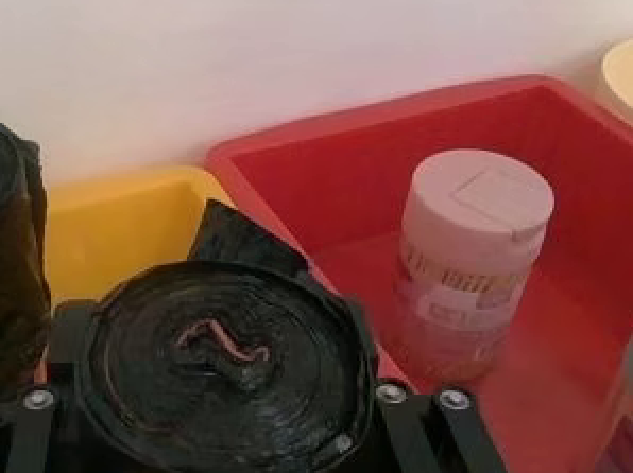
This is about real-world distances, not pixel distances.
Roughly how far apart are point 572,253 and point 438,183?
0.130 meters

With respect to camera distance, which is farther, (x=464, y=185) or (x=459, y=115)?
(x=459, y=115)

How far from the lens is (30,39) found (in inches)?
11.31

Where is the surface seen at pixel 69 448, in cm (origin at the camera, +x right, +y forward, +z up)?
(-4.2, 13.7, -3.6)

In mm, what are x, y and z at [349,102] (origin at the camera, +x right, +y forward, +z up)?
(14, 385, 60)

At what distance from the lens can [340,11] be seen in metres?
0.350

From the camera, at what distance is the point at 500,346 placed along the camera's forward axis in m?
0.359

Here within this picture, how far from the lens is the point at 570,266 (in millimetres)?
424

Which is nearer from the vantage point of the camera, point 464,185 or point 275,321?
point 275,321

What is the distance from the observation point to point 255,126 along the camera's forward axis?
0.365 meters

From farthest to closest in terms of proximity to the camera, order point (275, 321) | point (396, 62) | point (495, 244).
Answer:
point (396, 62)
point (495, 244)
point (275, 321)

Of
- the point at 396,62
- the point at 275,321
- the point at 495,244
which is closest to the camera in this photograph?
the point at 275,321

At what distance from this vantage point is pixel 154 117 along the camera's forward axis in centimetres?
33.3

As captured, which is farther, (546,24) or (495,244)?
(546,24)

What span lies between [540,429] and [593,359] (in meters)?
0.052

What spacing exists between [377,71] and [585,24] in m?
0.121

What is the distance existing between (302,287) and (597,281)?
0.289m

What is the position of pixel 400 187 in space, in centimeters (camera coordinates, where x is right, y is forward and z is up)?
(3.9, 41.4, 2.3)

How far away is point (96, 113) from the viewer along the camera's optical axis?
0.319m

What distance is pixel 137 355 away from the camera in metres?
0.141

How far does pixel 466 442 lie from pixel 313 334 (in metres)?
0.031

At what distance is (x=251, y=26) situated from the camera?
33.0 centimetres

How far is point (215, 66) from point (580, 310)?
0.673ft
